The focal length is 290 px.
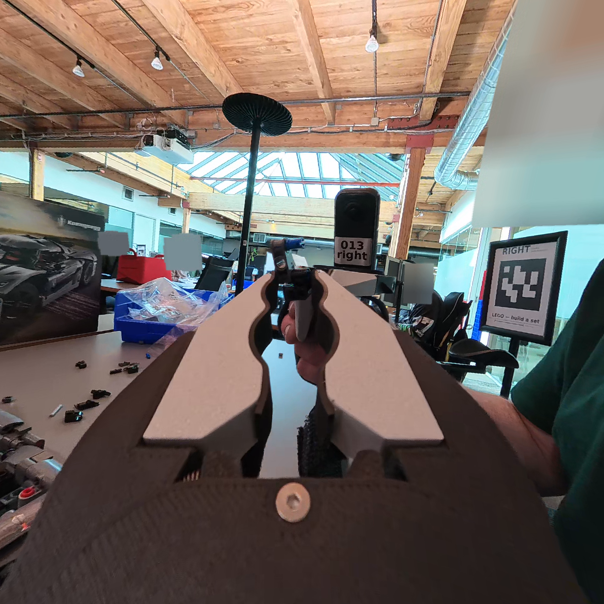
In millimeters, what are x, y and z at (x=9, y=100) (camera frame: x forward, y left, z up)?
(4365, 4556, 3134)

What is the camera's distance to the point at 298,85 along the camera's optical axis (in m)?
3.781

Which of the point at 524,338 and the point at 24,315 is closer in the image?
the point at 24,315

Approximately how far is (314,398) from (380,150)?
442.5 centimetres

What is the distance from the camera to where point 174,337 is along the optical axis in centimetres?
58.4

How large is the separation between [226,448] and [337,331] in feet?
0.154

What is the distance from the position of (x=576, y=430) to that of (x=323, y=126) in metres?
4.704

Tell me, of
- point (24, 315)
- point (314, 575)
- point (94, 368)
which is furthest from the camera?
point (24, 315)

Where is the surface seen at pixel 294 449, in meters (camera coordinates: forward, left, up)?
(0.307, 0.009, -0.159)

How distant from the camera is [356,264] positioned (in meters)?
0.312

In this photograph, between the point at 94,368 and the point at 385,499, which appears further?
the point at 94,368

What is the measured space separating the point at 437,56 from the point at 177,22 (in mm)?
2502

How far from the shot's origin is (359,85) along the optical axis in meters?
3.650

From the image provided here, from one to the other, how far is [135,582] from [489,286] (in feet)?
3.863

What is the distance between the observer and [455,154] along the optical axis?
336.3 cm

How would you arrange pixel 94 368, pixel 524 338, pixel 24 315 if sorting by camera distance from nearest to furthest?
pixel 94 368 < pixel 24 315 < pixel 524 338

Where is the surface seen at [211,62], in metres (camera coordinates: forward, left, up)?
(3.309, 1.052, 2.769)

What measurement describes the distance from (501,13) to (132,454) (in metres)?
3.969

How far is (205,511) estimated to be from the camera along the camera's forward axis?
4.7cm

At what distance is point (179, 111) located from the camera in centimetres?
453.1

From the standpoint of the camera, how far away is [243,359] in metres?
0.083

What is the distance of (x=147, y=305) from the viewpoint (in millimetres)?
629

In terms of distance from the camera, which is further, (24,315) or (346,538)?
(24,315)
